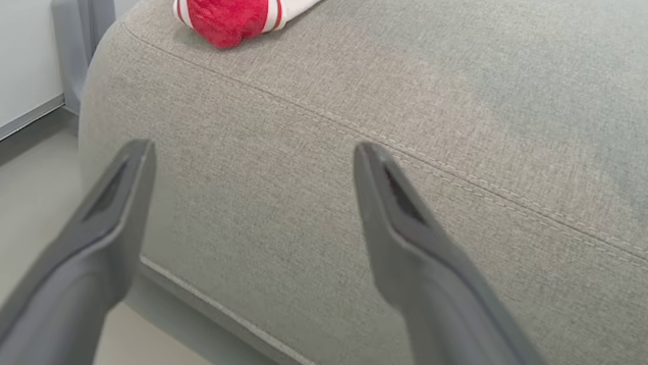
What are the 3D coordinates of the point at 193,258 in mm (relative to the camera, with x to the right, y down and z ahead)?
(-112, 66, 426)

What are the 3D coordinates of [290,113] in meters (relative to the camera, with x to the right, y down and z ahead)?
(-0.022, -0.049, 0.345)

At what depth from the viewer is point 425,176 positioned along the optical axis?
32.9cm

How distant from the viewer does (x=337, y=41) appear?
0.376m

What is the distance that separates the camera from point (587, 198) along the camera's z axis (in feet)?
1.061

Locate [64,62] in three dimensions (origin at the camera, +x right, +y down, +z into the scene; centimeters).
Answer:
(-37.1, -17.2, 65.1)

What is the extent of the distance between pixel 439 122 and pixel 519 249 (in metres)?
0.090

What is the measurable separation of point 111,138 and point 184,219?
95 millimetres

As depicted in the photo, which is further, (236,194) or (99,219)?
(236,194)

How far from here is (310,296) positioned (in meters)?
0.383

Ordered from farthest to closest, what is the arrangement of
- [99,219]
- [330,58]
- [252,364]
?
1. [252,364]
2. [330,58]
3. [99,219]

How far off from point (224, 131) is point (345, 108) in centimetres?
8.8

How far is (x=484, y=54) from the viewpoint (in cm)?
38.8

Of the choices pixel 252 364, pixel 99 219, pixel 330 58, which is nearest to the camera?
pixel 99 219

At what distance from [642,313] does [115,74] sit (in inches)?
15.37

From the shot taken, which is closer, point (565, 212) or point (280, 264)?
point (565, 212)

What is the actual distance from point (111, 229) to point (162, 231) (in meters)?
0.369

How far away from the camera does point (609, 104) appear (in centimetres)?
37.4

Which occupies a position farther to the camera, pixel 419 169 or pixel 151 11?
pixel 151 11

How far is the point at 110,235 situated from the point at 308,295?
320 mm

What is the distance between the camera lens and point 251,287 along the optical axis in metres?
0.412

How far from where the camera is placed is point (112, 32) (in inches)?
15.77

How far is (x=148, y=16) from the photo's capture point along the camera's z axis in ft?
1.286
